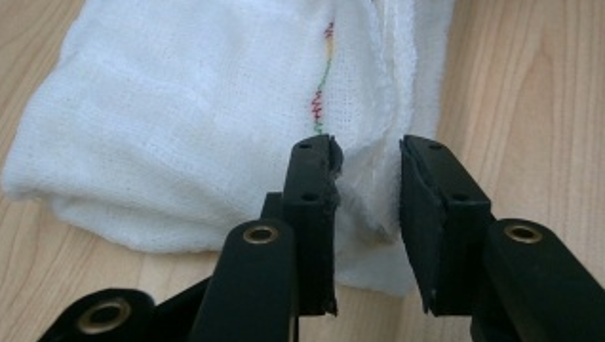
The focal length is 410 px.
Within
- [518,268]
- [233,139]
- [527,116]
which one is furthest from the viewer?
[527,116]

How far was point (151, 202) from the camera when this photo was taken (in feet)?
0.425

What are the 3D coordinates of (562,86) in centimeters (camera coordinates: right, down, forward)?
(9.1, -3.0, 13.7)

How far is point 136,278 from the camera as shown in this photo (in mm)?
142

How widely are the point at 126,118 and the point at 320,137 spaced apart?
58mm

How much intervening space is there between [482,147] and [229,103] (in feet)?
0.273

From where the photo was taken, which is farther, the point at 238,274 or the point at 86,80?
the point at 86,80

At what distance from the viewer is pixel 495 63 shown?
0.481ft

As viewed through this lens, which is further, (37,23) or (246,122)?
(37,23)

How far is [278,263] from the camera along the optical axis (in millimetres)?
66

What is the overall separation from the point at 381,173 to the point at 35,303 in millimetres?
128

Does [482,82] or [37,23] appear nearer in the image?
[482,82]

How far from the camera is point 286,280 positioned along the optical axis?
6.2 cm

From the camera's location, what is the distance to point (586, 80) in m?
0.136

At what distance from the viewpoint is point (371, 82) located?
0.101 meters

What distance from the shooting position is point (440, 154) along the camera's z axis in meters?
0.089

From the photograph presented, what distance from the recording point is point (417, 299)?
11.8cm

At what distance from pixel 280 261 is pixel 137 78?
84 millimetres

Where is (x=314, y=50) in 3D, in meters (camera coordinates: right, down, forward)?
(0.004, -0.038, 0.130)

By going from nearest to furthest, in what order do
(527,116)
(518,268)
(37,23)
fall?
(518,268) → (527,116) → (37,23)

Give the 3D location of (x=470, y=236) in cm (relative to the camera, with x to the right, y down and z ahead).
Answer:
(3.1, 1.2, 7.3)

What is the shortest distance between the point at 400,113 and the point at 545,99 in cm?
7.1
